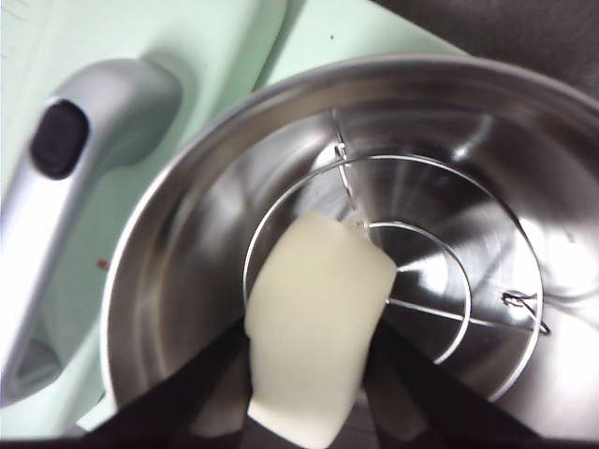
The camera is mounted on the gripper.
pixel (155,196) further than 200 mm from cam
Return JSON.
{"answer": false}

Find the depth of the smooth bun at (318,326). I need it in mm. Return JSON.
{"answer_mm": 113}

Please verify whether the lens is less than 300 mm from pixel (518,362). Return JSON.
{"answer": true}

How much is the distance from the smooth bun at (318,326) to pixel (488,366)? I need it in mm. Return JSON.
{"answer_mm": 99}

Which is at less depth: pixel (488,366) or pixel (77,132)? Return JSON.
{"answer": "pixel (77,132)"}

